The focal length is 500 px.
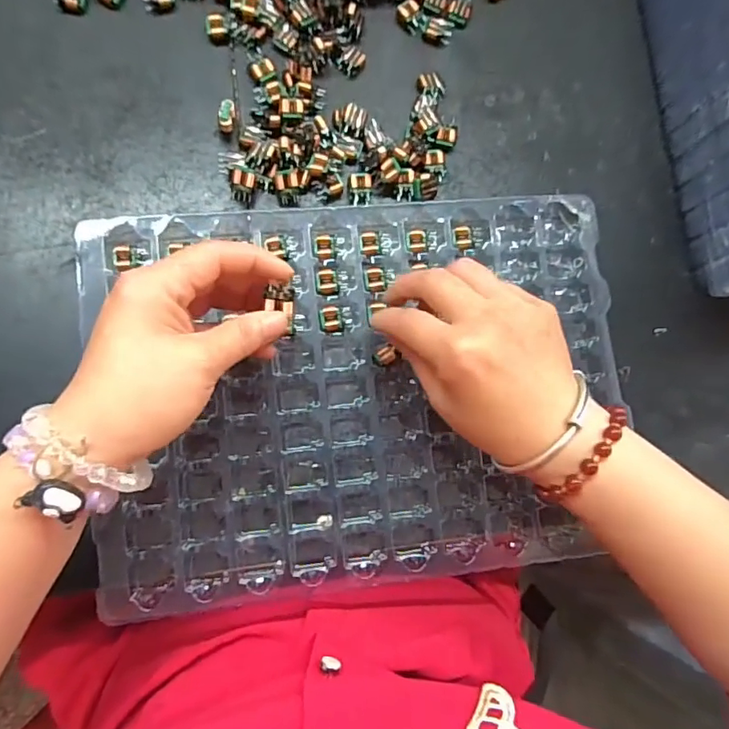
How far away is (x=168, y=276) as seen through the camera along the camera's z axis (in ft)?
0.721

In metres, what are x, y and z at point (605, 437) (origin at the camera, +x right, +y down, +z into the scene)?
(0.118, 0.036, 0.249)

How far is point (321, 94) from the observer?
0.347m

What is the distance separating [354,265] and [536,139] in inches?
6.65

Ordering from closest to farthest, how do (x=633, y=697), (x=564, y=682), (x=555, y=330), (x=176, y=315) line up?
(x=176, y=315) < (x=555, y=330) < (x=633, y=697) < (x=564, y=682)

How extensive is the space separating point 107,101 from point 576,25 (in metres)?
0.342

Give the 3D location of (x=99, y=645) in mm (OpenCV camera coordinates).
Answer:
(-203, 216, 371)

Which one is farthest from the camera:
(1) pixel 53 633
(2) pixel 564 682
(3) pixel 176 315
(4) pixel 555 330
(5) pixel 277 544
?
(2) pixel 564 682

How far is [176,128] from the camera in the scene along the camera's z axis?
13.22 inches

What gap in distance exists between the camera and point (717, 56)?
34.1cm

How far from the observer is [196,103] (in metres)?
0.338

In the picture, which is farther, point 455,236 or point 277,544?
point 455,236

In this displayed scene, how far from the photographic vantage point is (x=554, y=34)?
0.390 m

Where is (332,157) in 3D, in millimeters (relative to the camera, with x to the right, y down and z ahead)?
(-21, -134, 334)

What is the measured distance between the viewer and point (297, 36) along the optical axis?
1.150ft

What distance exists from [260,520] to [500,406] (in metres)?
0.163

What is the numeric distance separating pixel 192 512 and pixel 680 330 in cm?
35.4

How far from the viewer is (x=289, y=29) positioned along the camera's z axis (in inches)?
13.70

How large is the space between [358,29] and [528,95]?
0.130 metres

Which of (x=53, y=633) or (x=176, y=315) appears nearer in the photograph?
(x=176, y=315)

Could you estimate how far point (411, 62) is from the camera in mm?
368

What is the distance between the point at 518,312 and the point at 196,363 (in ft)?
0.499

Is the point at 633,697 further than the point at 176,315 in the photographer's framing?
Yes
